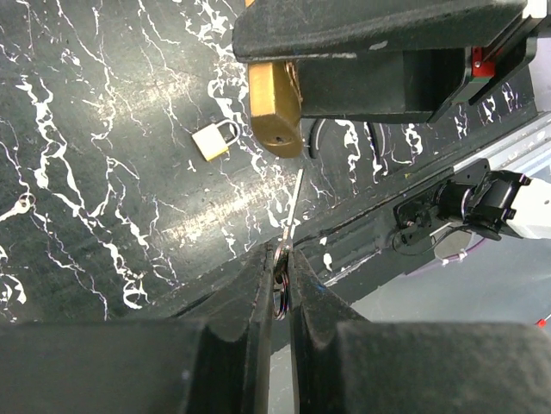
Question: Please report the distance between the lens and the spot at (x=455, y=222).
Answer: Approx. 603 mm

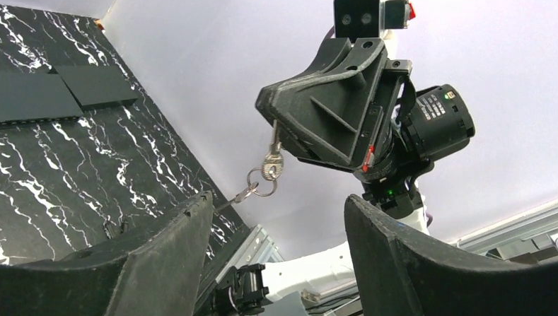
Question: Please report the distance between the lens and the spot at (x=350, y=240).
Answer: Approx. 134 mm

